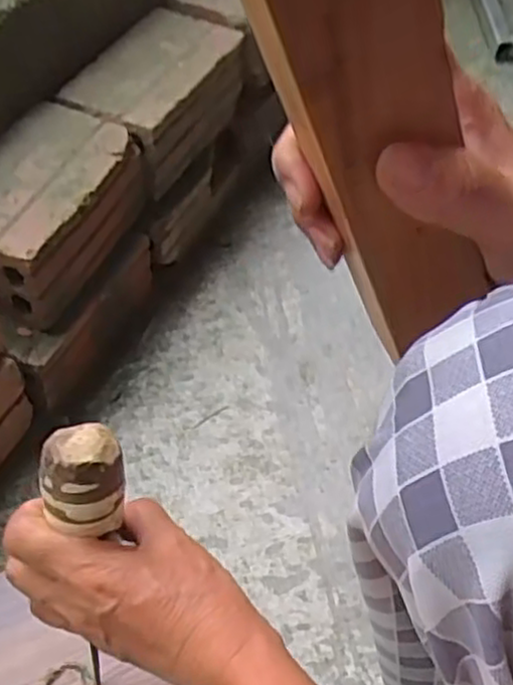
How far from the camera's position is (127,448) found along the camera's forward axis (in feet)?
1.956

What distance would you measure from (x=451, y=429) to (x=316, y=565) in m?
0.382

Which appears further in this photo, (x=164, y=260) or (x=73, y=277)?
(x=164, y=260)

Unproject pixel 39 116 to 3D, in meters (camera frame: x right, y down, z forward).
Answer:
(-0.173, -0.172, 0.634)

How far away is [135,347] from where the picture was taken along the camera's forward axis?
67.2 centimetres

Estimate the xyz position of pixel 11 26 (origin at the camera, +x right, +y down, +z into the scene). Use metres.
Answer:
(-0.186, -0.230, 0.616)

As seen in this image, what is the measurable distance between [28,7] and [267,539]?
450 mm

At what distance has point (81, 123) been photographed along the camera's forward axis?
634 millimetres

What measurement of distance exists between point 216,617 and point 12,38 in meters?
0.499

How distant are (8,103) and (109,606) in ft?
1.492

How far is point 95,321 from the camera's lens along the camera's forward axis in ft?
2.037

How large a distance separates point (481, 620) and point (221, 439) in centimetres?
44.4

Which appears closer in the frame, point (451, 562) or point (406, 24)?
point (451, 562)

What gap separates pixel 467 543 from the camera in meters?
0.173

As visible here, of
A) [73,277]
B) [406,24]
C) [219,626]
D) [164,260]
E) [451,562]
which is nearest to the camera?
[451,562]

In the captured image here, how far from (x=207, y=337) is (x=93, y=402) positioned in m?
0.126

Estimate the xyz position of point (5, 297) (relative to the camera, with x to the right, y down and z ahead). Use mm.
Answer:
(-190, -30, 575)

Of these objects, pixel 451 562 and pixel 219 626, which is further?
pixel 219 626

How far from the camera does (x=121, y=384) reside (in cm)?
64.2

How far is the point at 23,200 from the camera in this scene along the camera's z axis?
0.566m

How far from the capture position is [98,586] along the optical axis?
296 mm

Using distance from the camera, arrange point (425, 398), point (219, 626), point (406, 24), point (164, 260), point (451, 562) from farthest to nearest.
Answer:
point (164, 260)
point (219, 626)
point (406, 24)
point (425, 398)
point (451, 562)

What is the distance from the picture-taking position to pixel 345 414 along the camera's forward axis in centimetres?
63.5
